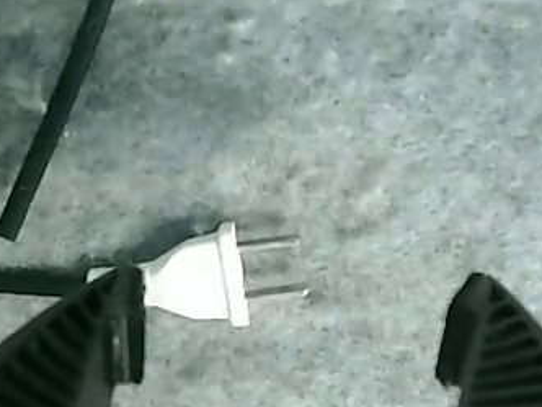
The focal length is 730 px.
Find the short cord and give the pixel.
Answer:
[8, 229]

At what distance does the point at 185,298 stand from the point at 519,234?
0.08 metres

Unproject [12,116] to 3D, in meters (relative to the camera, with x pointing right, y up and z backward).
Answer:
(-0.062, 0.021, -0.172)

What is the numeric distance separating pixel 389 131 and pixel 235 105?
37 mm

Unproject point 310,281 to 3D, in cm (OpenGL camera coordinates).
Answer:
(1.0, -1.9, -18.4)

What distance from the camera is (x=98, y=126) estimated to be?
6.85 inches

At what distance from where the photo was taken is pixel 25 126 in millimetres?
173

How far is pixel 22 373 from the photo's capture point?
9.8 cm

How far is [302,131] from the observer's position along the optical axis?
0.583 ft

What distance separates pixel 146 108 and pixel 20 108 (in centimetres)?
3.0

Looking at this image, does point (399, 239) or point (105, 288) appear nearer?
point (105, 288)

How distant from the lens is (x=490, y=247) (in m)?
0.18

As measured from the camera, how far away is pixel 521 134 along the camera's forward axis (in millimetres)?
182

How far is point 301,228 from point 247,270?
1.7 cm

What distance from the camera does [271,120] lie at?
17.7cm

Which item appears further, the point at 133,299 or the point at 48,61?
the point at 48,61

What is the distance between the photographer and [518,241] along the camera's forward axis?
185 mm
